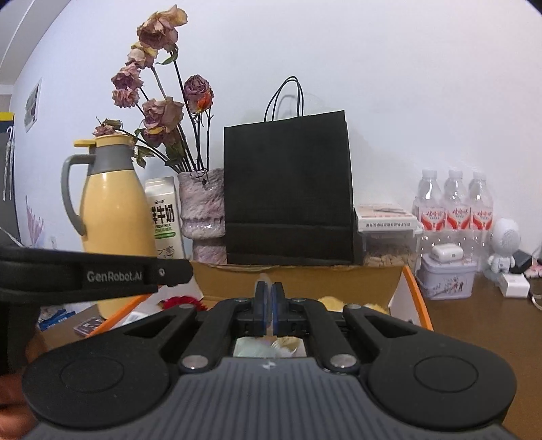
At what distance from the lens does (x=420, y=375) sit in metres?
0.044

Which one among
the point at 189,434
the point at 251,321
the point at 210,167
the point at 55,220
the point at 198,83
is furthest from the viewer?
the point at 55,220

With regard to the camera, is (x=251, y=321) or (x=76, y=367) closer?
(x=76, y=367)

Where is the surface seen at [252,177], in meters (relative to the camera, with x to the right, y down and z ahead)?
(-0.034, -0.095, 0.482)

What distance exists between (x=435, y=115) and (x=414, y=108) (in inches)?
2.00

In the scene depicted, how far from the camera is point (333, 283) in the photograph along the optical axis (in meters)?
0.326

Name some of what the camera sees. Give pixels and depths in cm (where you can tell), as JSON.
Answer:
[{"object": "water bottles", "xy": [454, 203]}, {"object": "milk carton", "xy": [165, 216], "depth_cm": 52.1}, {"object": "brown table", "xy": [474, 314], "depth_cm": 29.0}]

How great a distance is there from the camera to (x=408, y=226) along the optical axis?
0.352 m

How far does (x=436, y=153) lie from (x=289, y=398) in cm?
55.6

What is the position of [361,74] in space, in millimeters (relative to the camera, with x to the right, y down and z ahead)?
(199, -331, 453)

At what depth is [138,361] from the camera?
5.0cm

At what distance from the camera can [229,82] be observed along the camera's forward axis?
555 millimetres

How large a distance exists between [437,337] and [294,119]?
43.9 centimetres

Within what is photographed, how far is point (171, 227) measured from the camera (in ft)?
1.738

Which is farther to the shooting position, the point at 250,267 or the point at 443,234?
the point at 443,234

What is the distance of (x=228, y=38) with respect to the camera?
0.525 meters

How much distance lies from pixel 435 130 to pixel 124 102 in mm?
699

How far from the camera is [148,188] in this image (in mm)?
518
